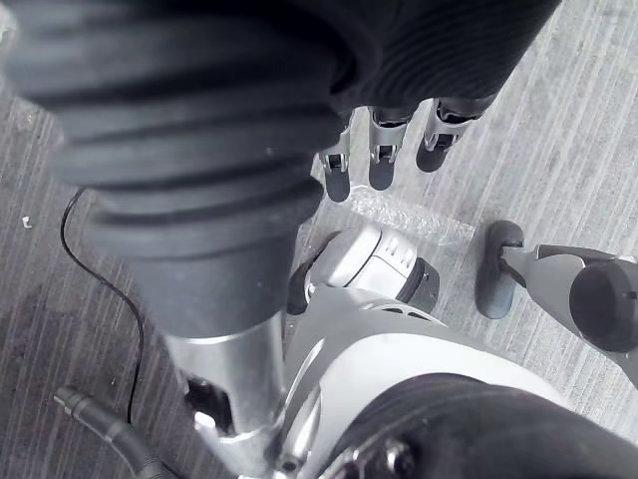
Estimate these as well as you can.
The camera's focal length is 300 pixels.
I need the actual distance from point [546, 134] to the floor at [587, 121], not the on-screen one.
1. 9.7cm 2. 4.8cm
1
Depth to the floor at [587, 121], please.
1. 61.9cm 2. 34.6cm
1
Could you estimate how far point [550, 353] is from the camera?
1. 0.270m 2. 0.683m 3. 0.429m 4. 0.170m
2
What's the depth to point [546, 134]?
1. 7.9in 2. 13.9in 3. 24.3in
3
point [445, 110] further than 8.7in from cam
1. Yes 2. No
2
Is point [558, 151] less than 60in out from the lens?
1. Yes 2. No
1
